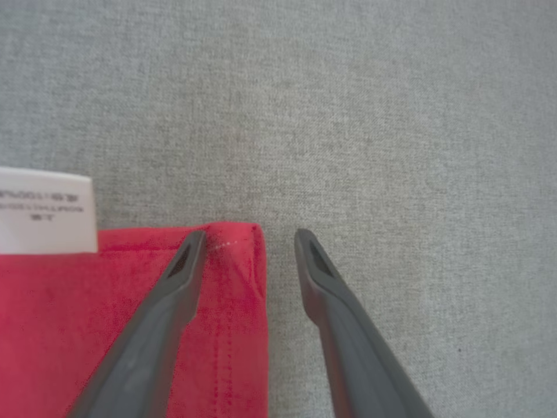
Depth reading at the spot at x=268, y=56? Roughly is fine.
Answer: roughly 12 centimeters
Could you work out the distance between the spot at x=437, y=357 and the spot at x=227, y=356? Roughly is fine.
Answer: roughly 9 centimeters
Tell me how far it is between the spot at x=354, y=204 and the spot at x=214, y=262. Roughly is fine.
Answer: roughly 6 centimeters
